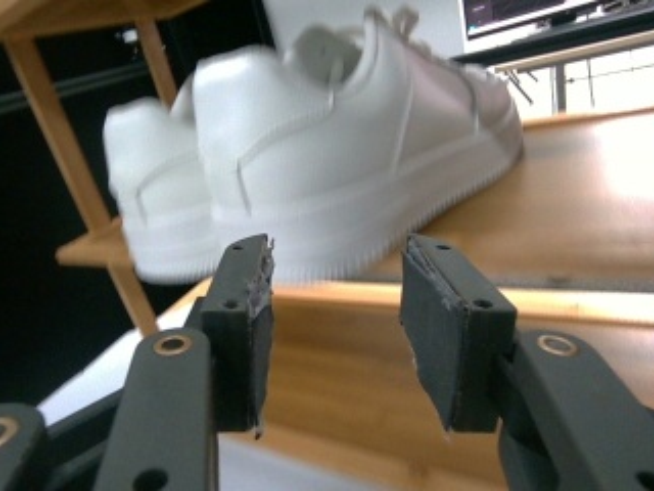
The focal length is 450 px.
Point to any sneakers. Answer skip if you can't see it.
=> 328,144
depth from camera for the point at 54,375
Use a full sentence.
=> From where the picture was taken, the point at 54,375 is about 120.9 cm away.
